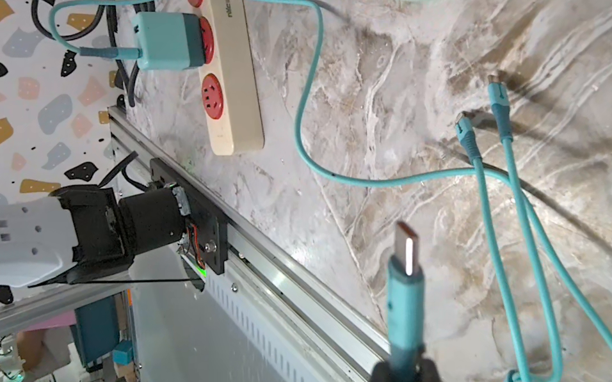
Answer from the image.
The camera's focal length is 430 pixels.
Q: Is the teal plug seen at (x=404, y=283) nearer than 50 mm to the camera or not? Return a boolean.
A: false
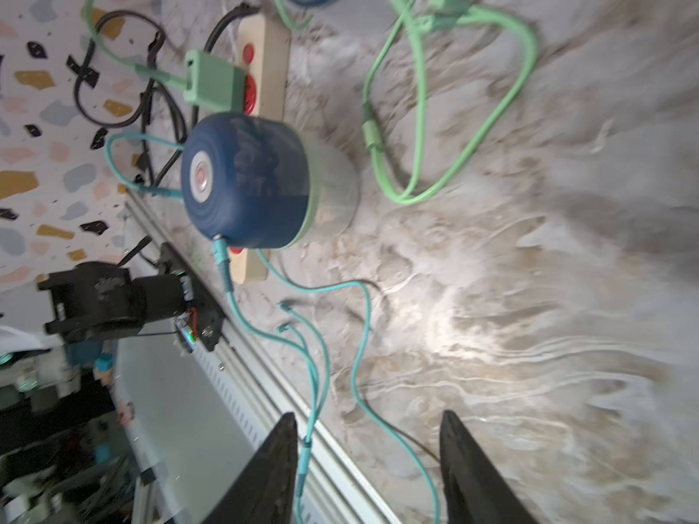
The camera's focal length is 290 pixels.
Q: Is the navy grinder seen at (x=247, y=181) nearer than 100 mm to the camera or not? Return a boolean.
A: false
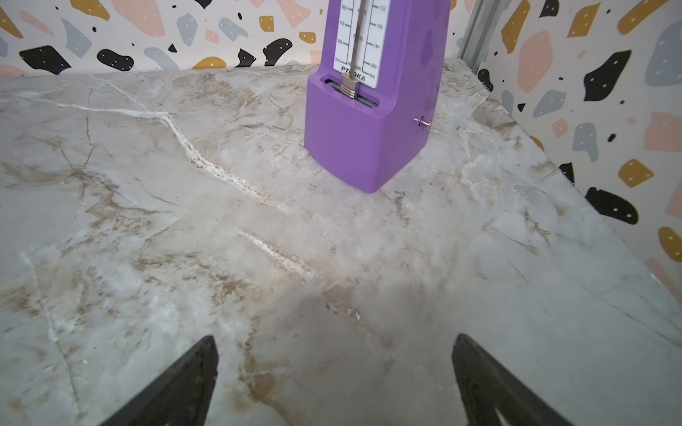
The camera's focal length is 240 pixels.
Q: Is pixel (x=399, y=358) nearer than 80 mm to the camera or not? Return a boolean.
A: false
